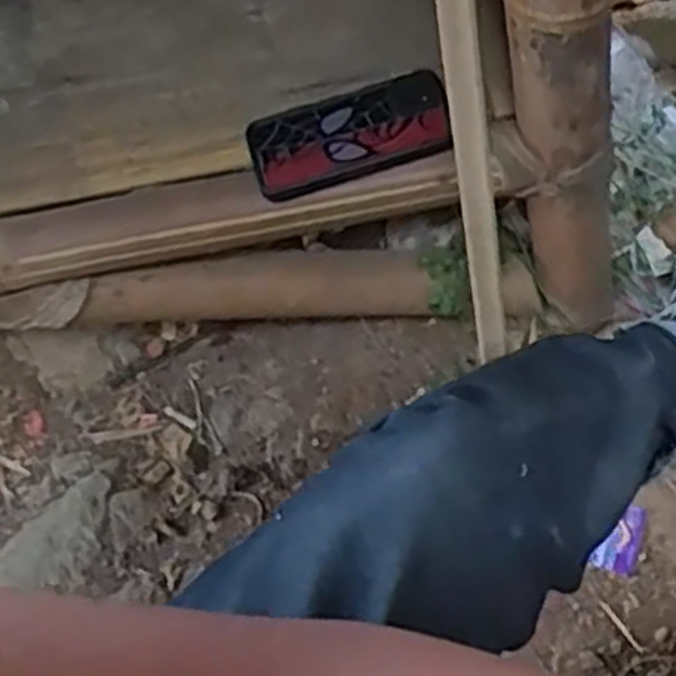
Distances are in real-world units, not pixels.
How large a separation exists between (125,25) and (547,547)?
0.65 metres

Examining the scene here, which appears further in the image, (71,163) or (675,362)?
(71,163)

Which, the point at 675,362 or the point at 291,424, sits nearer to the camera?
the point at 675,362

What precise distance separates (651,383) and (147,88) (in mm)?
518

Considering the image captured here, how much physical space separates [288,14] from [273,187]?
0.19 metres

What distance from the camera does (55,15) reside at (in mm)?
929

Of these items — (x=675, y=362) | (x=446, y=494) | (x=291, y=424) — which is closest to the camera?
(x=446, y=494)

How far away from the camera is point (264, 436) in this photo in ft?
3.26

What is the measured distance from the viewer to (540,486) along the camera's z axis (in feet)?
1.56

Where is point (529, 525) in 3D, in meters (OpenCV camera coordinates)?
(0.097, 0.094, 0.473)

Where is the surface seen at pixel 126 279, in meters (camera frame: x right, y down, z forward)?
(-0.180, -0.052, 0.875)

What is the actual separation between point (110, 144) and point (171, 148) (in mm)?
55

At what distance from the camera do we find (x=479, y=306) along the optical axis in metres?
0.72

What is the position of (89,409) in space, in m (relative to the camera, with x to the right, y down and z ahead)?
(-0.251, 0.074, 1.045)

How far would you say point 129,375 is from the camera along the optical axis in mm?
1055

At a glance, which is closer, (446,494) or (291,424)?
(446,494)

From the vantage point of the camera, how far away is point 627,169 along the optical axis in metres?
1.00

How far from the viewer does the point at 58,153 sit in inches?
33.67

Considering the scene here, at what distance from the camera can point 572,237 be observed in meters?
0.84

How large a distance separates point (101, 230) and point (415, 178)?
26.3cm

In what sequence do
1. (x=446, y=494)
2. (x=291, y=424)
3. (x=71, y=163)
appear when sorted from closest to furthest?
1. (x=446, y=494)
2. (x=71, y=163)
3. (x=291, y=424)

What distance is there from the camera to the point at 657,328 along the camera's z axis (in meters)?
0.75

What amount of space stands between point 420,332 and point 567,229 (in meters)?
0.23
